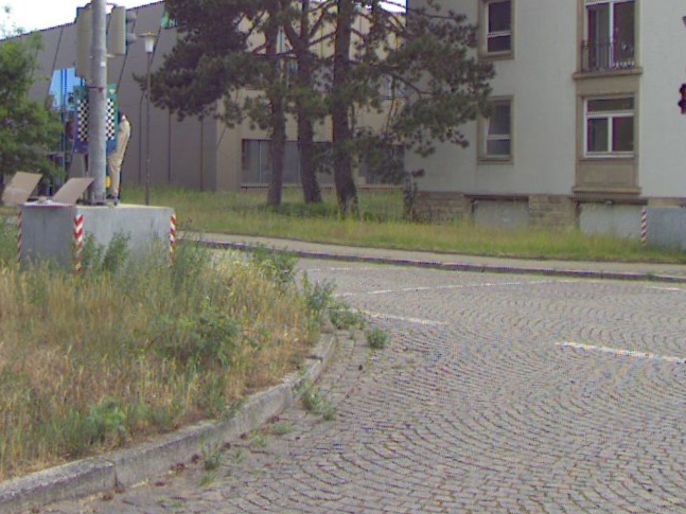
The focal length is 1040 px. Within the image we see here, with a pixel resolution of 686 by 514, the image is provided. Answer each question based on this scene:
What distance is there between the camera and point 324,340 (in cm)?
929

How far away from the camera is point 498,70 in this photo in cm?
3710

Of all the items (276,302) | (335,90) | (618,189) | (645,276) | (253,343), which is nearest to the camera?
(253,343)

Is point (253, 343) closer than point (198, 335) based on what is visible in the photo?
No

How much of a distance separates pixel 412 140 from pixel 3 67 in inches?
654

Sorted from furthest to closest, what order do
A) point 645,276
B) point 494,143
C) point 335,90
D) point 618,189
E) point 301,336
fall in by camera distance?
point 494,143 → point 618,189 → point 335,90 → point 645,276 → point 301,336

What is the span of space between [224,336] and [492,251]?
14.3 m

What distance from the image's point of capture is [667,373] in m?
8.52

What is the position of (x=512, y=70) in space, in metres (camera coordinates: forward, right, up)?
(36.73, 5.63, 6.12)

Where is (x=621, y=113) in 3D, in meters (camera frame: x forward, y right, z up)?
(37.54, 9.25, 4.73)

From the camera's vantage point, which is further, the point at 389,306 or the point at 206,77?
the point at 206,77

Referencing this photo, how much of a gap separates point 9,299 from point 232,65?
23.5 meters

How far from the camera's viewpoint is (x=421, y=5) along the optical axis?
39.3 metres

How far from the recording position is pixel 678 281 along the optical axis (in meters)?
16.3

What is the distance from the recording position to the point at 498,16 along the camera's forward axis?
41.3 m

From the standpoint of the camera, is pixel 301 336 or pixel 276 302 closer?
pixel 301 336

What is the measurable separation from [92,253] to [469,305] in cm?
432

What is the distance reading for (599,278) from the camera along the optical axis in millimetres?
16226

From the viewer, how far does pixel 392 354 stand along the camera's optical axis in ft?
29.5

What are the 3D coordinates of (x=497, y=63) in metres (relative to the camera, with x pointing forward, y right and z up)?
(37.12, 5.19, 6.44)

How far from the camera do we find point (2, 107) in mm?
38118

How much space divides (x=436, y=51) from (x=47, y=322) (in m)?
26.3

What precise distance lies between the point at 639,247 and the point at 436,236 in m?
3.97
